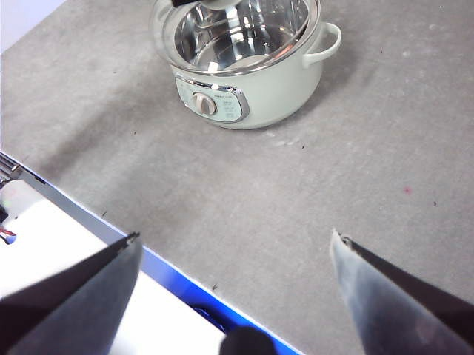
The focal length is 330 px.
What's the along-axis gap between the gripper tips and the pot at pixel [274, 97]? Round it.
=> That'd be 15 inches.
Where is the pot at pixel [274, 97] left-right relative to the gripper fingers, and how far? Round it.
=> From here, 2 inches to the right.
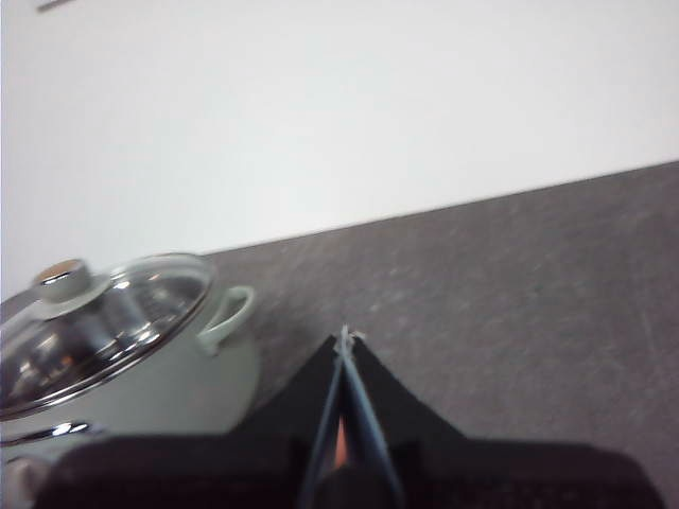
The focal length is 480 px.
What's the along-axis gap between the gripper tips and the pot at pixel [160, 391]? Round it.
=> That'd be 8 inches.
Where is the pot at pixel [160, 391] left-right relative to the gripper fingers, and how far? Round it.
=> From here, 6 inches to the left.
